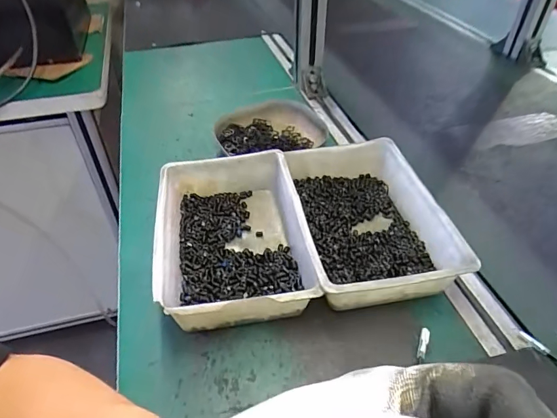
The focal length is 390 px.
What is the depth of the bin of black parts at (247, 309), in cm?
39.4
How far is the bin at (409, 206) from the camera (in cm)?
40.4
